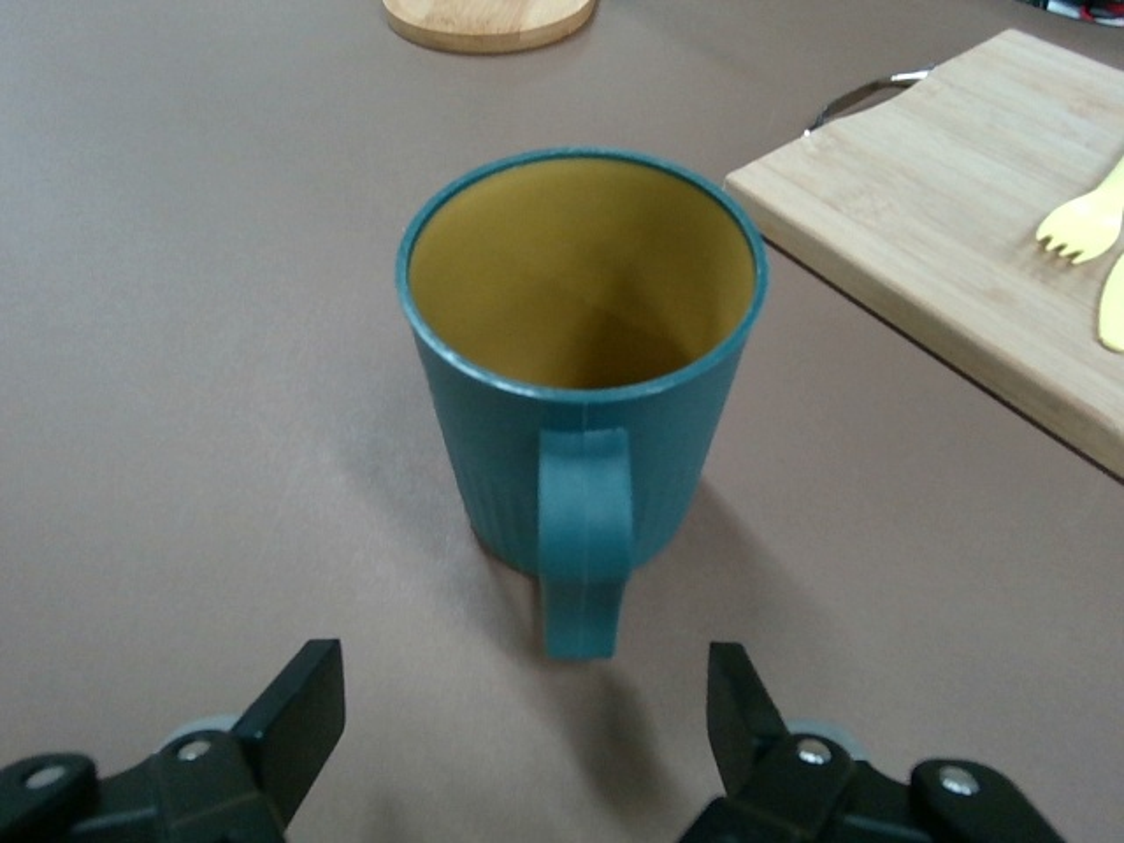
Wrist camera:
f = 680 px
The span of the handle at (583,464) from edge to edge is 1.8 centimeters.
